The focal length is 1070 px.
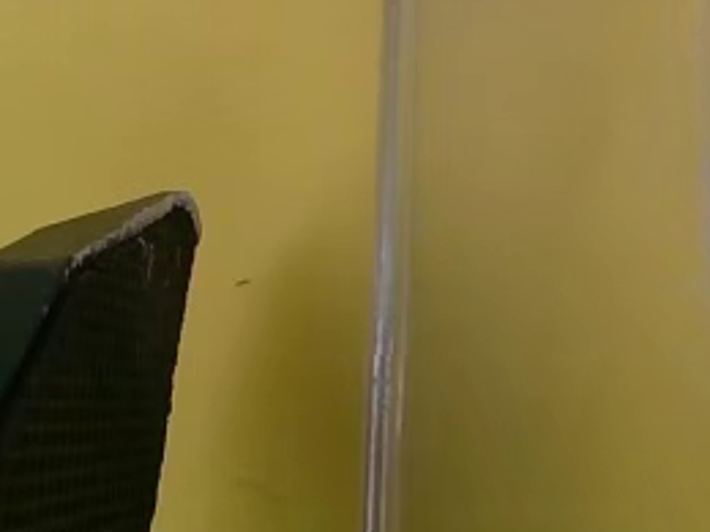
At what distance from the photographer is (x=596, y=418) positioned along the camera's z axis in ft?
0.346

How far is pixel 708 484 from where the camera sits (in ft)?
0.329

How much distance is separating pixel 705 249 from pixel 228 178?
0.169ft

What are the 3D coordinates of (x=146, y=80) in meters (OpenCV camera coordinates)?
(-0.024, -0.021, 0.125)

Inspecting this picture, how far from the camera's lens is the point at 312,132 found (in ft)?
0.398

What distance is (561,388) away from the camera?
10.7 centimetres

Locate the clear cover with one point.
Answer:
[585,304]

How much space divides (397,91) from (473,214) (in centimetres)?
1.7

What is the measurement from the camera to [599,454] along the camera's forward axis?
10.4 centimetres

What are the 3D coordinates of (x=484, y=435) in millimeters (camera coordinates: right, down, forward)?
(13, 16, 106)

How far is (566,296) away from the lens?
0.112 metres

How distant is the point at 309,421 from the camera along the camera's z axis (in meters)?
0.107

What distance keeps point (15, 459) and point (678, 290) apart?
6.9 centimetres

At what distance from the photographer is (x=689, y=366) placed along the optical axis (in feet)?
0.349

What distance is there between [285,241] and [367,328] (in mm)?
13
